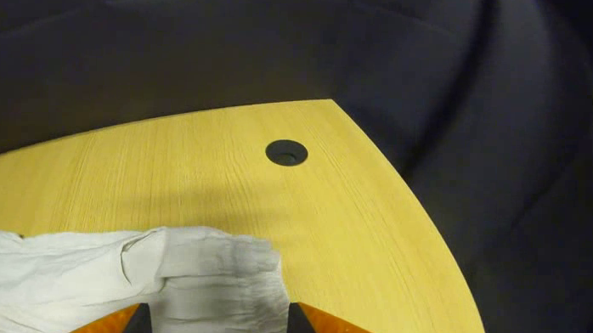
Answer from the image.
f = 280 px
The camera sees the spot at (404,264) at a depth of 26.1cm.
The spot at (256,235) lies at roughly 26.1cm from the camera.
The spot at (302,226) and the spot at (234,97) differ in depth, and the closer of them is the spot at (302,226).
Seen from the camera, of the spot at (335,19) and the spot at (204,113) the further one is the spot at (204,113).
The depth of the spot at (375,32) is 38.1cm.
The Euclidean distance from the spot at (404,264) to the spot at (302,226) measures 12.3cm.
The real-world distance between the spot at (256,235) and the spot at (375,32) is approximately 38.6cm.
